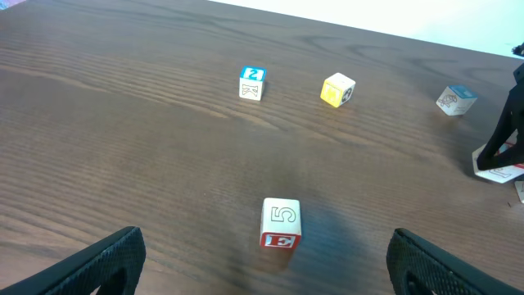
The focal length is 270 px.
### If this photo were flipped top-to-bottom, on which side would the cube at (455, 101) appear, left or right?
Right.

### With only leftward moves allowed in the camera's view, which of the yellow block at (332, 93) or the cube at (455, 101) should be moved to close the gap between them?
The cube.

